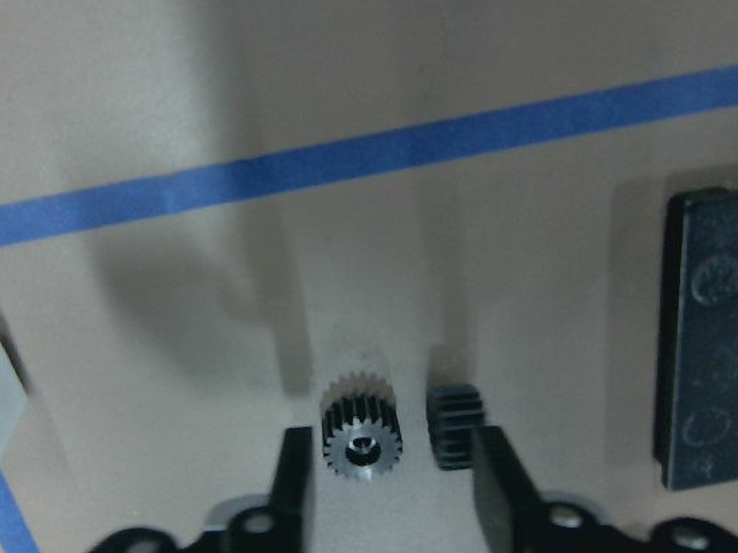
Query: Determine whether the gear at (362, 444) is narrower than 40 millimetres. True or false?
Result: true
Query: If I'm looking through this camera, how far away is the gear at (362, 444) in millimetres?
Result: 168 millimetres
